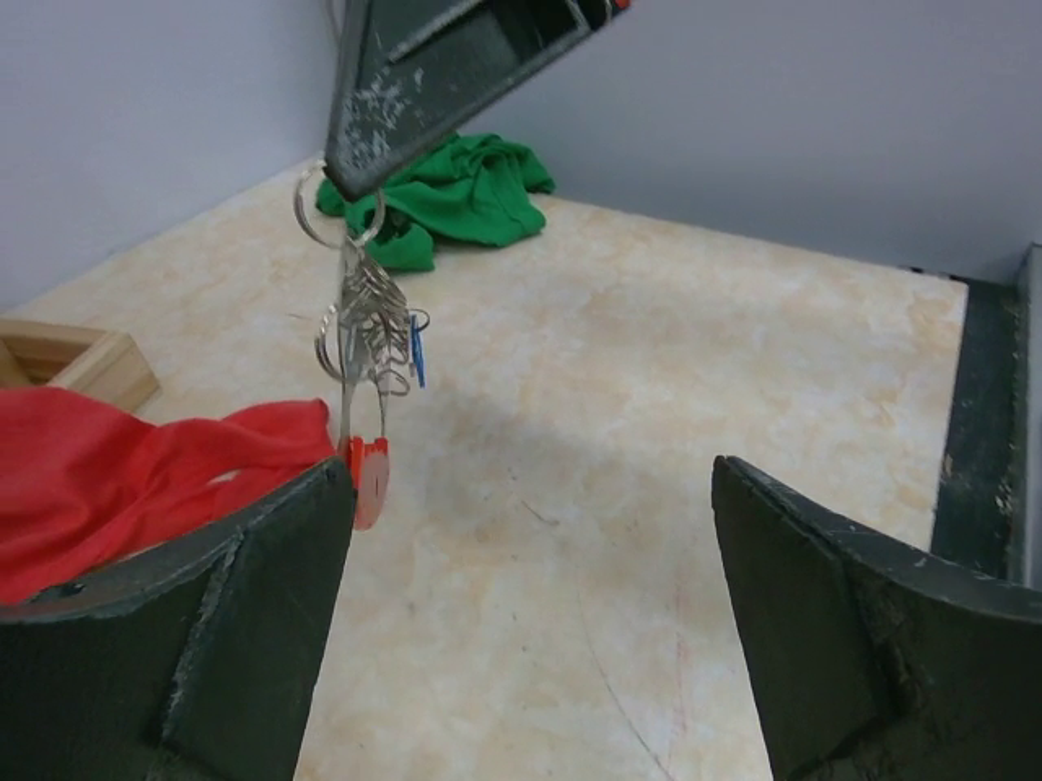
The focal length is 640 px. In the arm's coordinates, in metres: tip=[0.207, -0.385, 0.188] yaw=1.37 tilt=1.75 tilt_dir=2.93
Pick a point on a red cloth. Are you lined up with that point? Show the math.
Red cloth: at (103, 484)
Where the gripper would land if it went straight down: (563, 764)
Error right in the picture ~ -0.249 m
Error up in the picture ~ 0.129 m
Picture right, in the arm's axes = (cos(yaw), sin(yaw)) = (cos(1.37), sin(1.37)) = (0.199, 0.980)
Picture up, in the arm's axes = (-sin(yaw), cos(yaw)) = (-0.980, 0.199)
Move = error right * picture right + error up * picture up = -0.249 * (0.199, 0.980) + 0.129 * (-0.980, 0.199) = (-0.176, -0.218) m
Target = tip + move = (0.207, -0.385) + (-0.176, -0.218) = (0.031, -0.603) m
Distance to move = sqrt((-0.176)**2 + (-0.218)**2) = 0.280 m
Lined up (within 0.02 m)? 0.280 >= 0.02, so no
